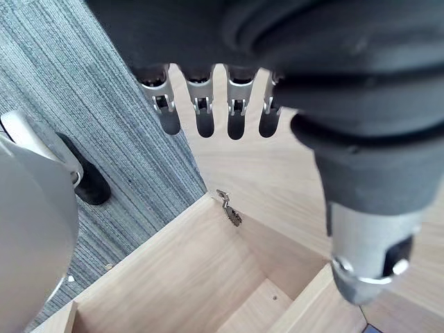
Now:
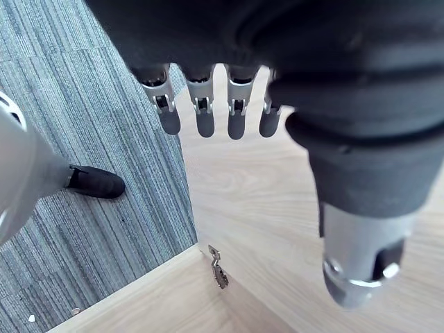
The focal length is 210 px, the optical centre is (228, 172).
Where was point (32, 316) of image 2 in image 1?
[70, 277]
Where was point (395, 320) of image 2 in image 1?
hidden
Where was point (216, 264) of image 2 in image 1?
[227, 206]
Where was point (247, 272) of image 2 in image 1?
[256, 205]
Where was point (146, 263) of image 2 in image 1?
[163, 216]
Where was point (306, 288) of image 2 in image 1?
[313, 205]
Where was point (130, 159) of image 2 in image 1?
[119, 118]
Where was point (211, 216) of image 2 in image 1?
[212, 160]
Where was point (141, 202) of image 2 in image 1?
[143, 161]
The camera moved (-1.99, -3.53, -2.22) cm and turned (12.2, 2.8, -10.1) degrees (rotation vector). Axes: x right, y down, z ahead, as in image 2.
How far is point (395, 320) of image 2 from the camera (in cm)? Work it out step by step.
In image 1: hidden, so can't triangulate
Depth by eye ≈ 16.4 cm
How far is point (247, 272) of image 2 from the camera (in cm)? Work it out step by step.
In image 1: (256, 205)
Lens distortion: small
With the camera's turn undone = (256, 205) rotated by (-12.2, -2.8, 10.1) degrees = (236, 257)
Parallax in y = 257 − 272 = -15 px
Pixels from centre = 257 − 172 = 85 px
Depth = (focal length × move down − pixels from centre × move ahead) / parallax = (210 × (-3.53) − 85 × (-2.22)) / (-15) = (-741.3 − (-188.7)) / (-15) = -552.6 / (-15) = 36.8 cm
